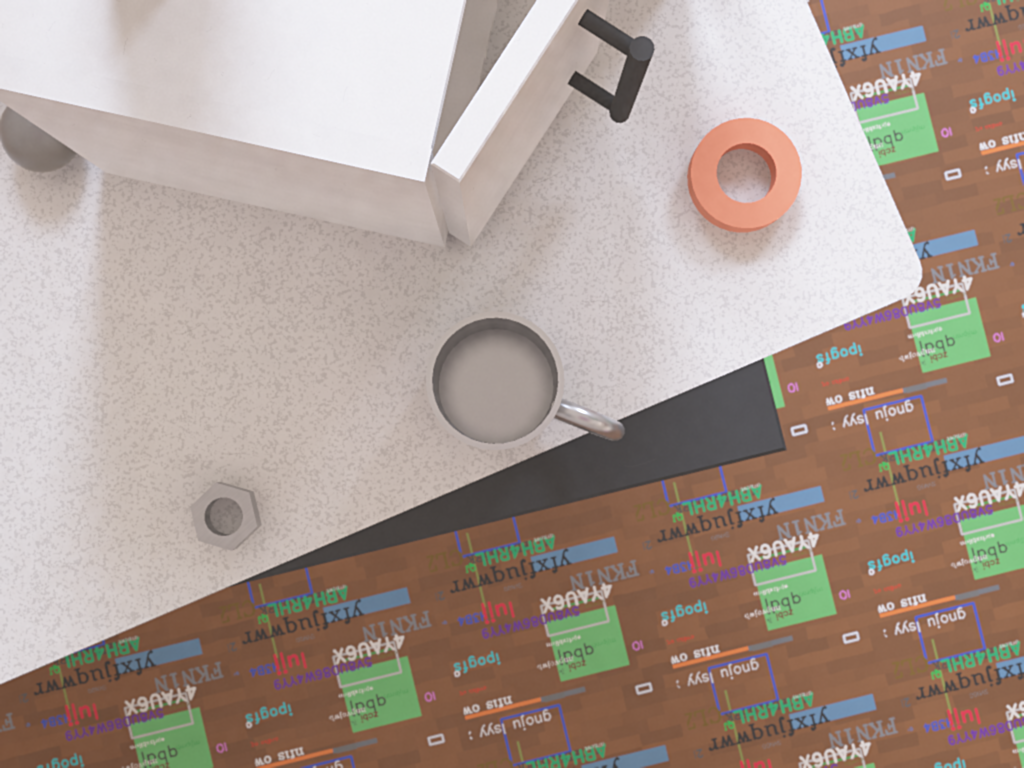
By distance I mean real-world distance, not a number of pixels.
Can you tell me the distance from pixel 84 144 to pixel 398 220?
15.5 centimetres

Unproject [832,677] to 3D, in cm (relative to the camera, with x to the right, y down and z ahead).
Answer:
(30.3, 27.8, 159.4)

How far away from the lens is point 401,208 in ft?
2.57

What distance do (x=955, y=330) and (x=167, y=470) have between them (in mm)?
932

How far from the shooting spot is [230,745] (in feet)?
5.21

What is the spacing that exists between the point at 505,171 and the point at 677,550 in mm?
824

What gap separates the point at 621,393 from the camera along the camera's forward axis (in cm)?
90.8

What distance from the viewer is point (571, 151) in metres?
0.91

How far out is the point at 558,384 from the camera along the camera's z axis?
2.692 feet

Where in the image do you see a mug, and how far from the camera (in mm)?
(503, 384), 904 mm

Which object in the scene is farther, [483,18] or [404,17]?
[483,18]

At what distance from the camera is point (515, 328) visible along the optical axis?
873mm

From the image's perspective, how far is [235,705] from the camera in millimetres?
1591

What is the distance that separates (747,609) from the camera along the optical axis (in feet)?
5.24

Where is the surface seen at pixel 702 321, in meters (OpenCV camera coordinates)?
(0.103, -0.034, 0.910)

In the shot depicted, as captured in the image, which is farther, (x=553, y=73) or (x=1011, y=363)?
(x=1011, y=363)

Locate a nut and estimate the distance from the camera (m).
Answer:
(206, 525), 0.888 m

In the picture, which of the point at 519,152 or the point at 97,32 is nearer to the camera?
the point at 97,32

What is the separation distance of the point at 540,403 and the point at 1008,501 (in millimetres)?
839
